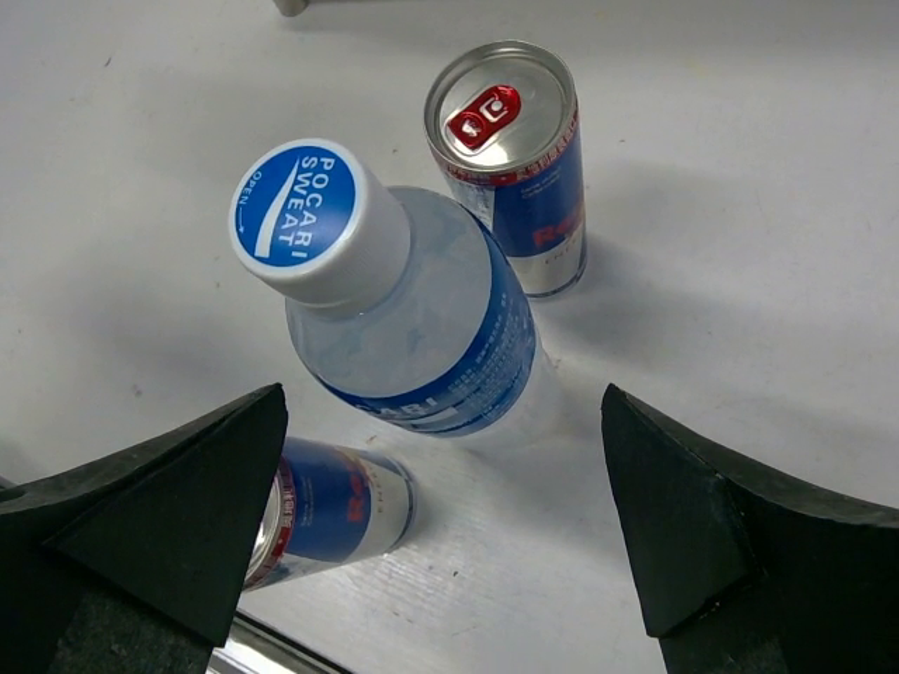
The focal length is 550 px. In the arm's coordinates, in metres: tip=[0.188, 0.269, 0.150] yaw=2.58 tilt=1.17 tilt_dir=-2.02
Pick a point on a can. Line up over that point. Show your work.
Can: at (500, 106)
Going straight down, the gripper lands at: (441, 402)
Gap right in the picture ≈ 0.016 m
Gap up in the picture ≈ 0.101 m
Picture right, in the arm's axes = (cos(yaw), sin(yaw)) = (cos(2.58), sin(2.58)) = (-0.846, 0.533)
Picture up, in the arm's axes = (-sin(yaw), cos(yaw)) = (-0.533, -0.846)
Move = gap right × picture right + gap up × picture up = 0.016 × (-0.846, 0.533) + 0.101 × (-0.533, -0.846) = (-0.067, -0.077) m
Target = tip + move = (0.188, 0.269) + (-0.067, -0.077) = (0.121, 0.192) m
Length of the move = √((-0.067)² + (-0.077)²) = 0.102 m
Lined up before the move (within 0.02 m)? 0.102 ≥ 0.02, so no
